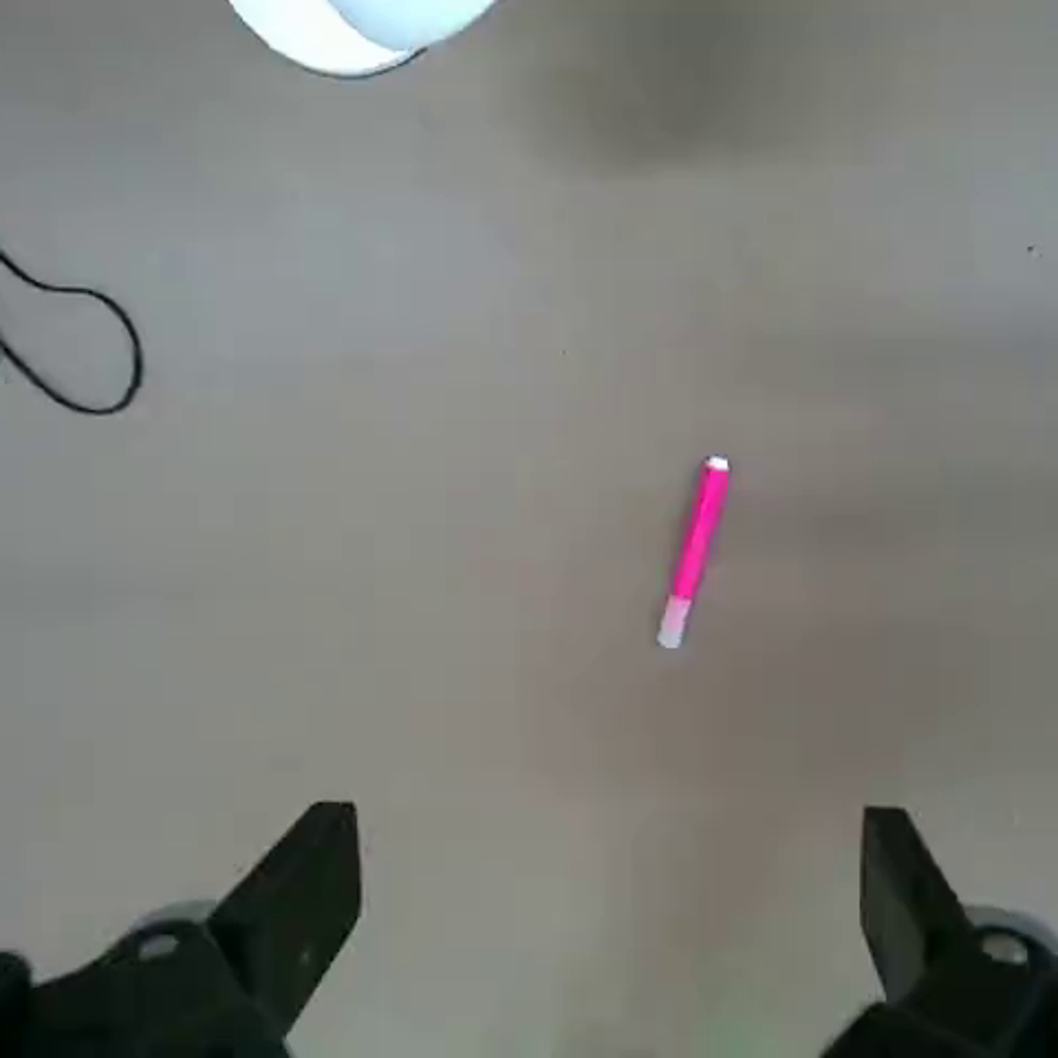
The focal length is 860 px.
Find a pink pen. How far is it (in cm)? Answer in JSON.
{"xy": [691, 552], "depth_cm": 56.5}
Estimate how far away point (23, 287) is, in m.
0.52
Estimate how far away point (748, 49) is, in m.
0.50
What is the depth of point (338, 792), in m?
0.61
